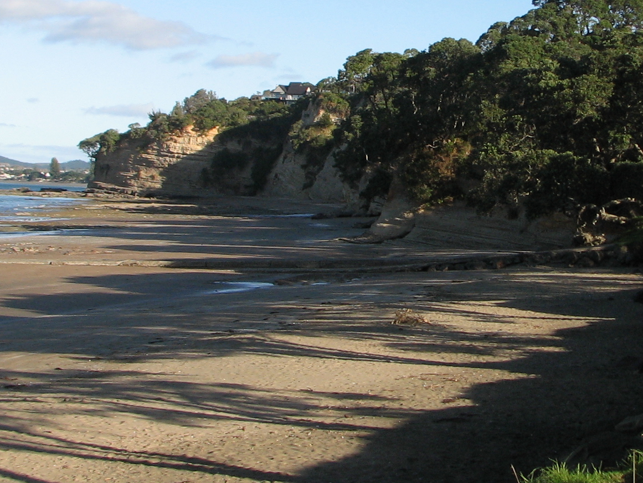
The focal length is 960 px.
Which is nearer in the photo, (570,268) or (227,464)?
(227,464)

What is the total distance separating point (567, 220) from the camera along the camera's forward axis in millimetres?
46486

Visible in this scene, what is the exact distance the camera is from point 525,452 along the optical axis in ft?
36.2

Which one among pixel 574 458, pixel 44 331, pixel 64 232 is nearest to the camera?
pixel 574 458

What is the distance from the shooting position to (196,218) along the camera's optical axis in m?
80.1

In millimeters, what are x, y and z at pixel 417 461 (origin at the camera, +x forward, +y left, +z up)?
(10851, -1089, -2393)

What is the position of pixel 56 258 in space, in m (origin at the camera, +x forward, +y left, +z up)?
(41.18, 10.63, -0.56)

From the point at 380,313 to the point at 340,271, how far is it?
45.2ft

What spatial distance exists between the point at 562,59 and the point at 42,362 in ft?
118

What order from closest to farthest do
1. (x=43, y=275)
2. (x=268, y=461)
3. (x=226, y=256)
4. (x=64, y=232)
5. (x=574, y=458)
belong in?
(x=574, y=458) < (x=268, y=461) < (x=43, y=275) < (x=226, y=256) < (x=64, y=232)

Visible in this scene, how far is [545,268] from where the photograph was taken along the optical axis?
3597 cm

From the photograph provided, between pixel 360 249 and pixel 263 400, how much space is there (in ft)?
117

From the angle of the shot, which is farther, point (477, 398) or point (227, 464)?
point (477, 398)

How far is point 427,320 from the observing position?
854 inches

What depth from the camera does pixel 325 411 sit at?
43.4ft

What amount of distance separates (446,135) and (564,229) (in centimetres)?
1214

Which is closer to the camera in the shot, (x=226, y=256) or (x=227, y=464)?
(x=227, y=464)

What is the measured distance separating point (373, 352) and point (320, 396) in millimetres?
3615

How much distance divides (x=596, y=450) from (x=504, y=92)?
42435 mm

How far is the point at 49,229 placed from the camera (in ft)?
204

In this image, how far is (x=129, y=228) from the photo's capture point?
6600 centimetres

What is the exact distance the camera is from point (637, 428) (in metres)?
10.5

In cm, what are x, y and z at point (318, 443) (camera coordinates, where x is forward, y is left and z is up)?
(1172, 0, -234)
